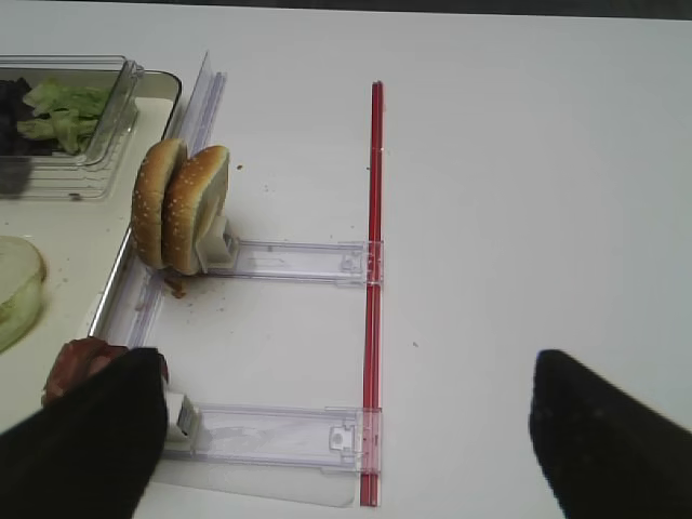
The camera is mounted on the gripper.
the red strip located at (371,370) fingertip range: 244 mm
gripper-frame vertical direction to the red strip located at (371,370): down
